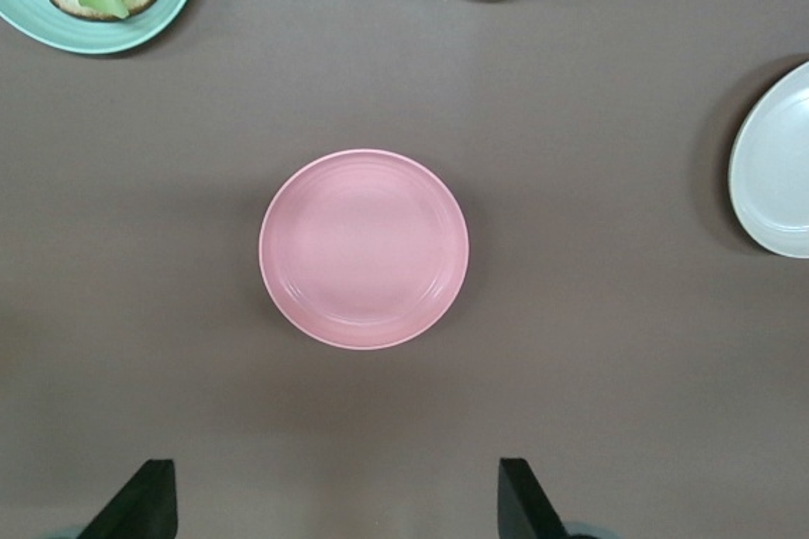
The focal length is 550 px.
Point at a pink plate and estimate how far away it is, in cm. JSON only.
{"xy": [364, 241], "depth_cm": 54.0}
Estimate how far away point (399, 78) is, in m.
0.495
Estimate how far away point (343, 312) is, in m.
0.561
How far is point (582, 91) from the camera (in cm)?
50.4
